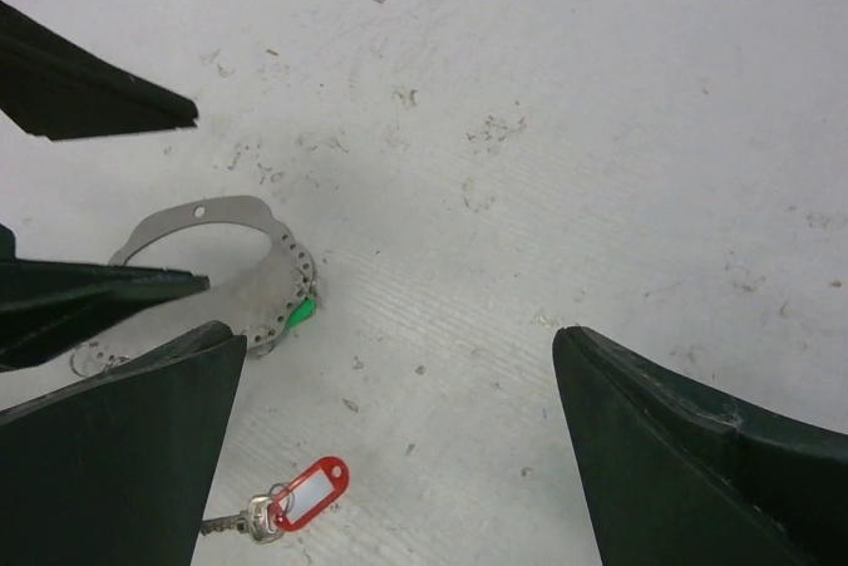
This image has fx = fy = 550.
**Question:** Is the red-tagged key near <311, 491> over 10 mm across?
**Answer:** yes

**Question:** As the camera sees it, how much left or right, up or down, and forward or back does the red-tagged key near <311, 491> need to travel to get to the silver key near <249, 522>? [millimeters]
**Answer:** left: 35 mm / down: 19 mm / forward: 2 mm

